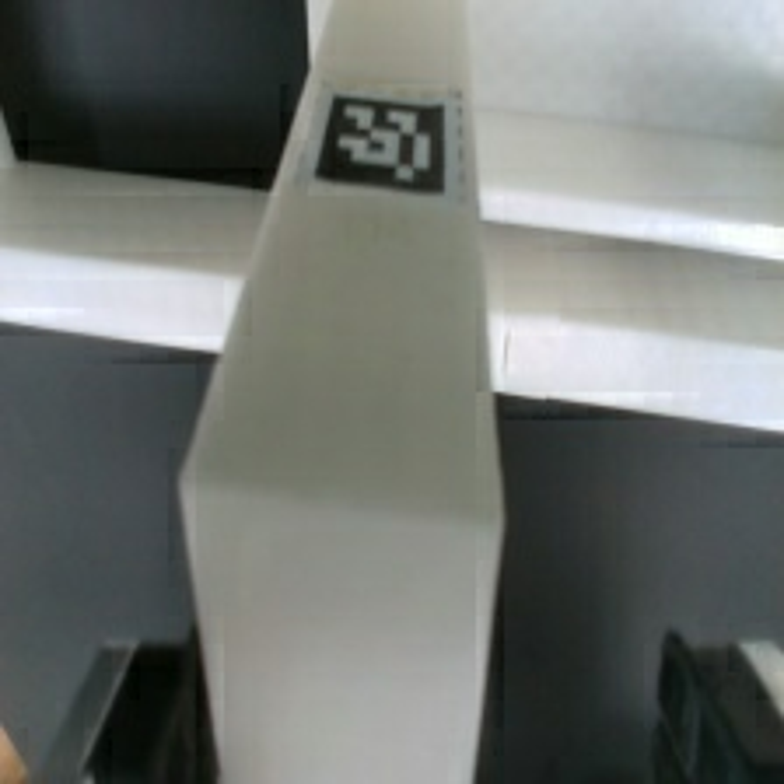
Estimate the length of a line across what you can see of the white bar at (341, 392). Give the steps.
Actual size ≈ 3.0 cm
Edges: (211, 392), (491, 392)
Apparent size = 491 − 211 = 280 px
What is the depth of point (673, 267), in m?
0.191
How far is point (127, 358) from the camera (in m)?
0.254
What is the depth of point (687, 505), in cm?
25.6
